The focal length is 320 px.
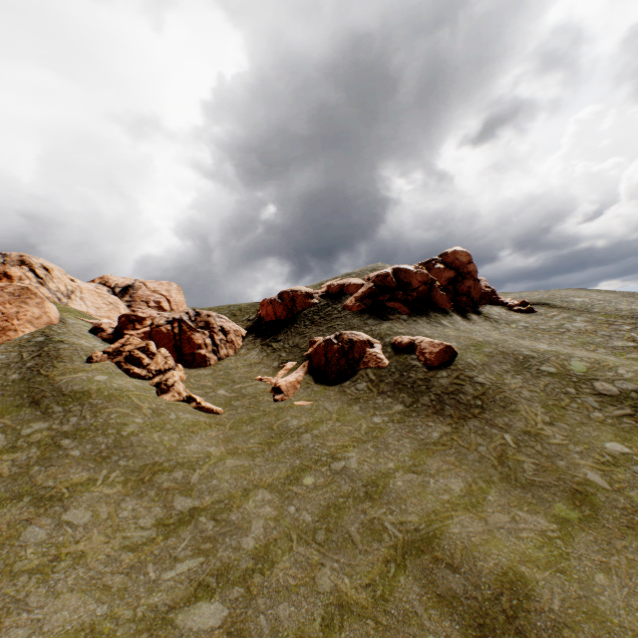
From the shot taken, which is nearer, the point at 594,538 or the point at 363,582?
the point at 363,582

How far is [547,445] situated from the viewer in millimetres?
17109

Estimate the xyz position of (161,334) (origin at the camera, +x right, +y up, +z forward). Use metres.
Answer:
(-15.34, -1.51, 31.17)

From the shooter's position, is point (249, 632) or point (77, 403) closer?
point (249, 632)

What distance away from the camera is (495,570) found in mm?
11055

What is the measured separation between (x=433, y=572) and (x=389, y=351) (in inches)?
661

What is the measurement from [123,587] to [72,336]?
24.7 m

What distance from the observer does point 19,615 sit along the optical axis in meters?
9.55

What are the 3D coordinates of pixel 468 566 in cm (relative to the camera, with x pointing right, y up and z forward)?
(528, -877, 1130)

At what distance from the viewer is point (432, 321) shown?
31250 mm

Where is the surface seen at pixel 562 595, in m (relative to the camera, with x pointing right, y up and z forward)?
(7.84, -8.90, 10.27)

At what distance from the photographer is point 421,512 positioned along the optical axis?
13.6 metres

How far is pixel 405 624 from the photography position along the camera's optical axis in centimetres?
1005

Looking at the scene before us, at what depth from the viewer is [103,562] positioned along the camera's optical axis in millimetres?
11469

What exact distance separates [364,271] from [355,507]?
3054 centimetres

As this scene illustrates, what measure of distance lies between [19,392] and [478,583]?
25.2 m

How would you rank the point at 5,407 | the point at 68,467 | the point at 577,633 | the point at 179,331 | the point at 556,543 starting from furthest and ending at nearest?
the point at 179,331 → the point at 5,407 → the point at 68,467 → the point at 556,543 → the point at 577,633

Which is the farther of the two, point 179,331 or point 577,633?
point 179,331

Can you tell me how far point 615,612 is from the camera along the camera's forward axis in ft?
32.1

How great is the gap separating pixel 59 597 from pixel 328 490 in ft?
33.3

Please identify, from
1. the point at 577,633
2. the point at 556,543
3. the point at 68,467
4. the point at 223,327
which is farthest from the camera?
the point at 223,327

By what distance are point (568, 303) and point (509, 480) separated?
185 feet

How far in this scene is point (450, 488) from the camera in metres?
15.0
